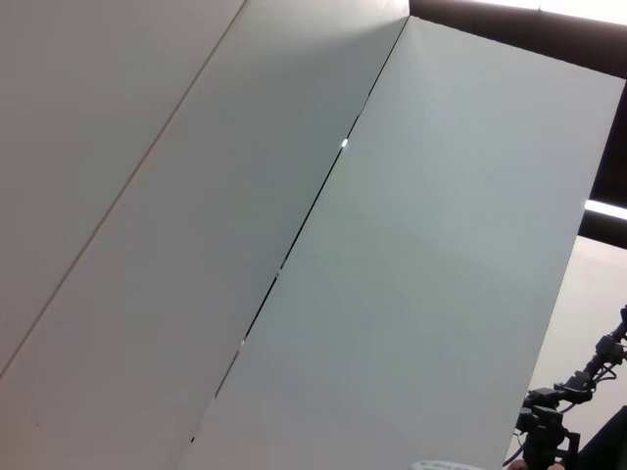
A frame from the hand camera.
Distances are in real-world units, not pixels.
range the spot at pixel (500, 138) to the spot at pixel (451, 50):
18.4cm
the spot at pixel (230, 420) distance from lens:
84.9cm
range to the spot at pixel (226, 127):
65.6cm
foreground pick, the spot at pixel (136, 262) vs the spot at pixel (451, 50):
The spot at pixel (136, 262)
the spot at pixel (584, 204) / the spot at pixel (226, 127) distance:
56.8cm
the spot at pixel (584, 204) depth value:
90.6cm
